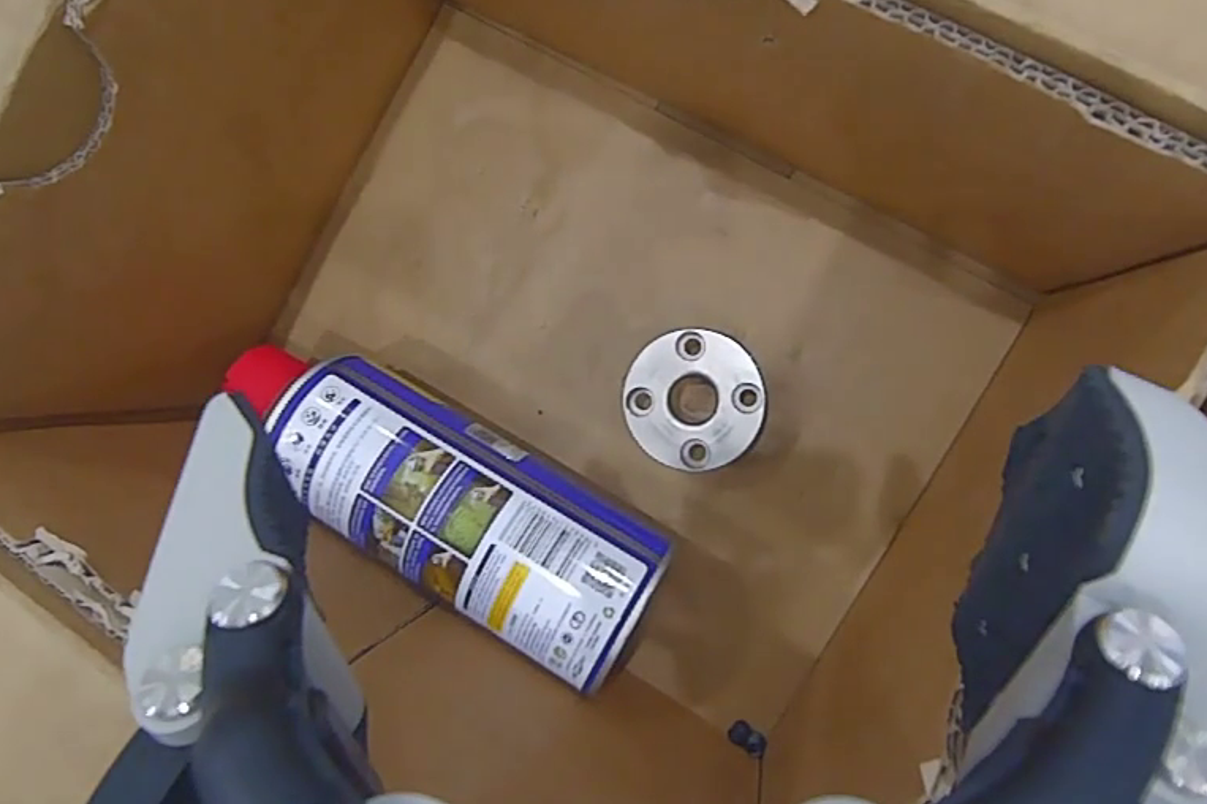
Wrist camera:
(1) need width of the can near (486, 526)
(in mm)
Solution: 62 mm
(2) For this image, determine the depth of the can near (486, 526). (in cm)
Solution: 26.7 cm
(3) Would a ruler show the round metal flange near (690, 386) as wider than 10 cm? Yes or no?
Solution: No
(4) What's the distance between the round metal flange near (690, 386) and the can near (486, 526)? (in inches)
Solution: 3.8 in
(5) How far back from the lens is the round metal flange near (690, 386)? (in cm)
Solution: 30.5 cm
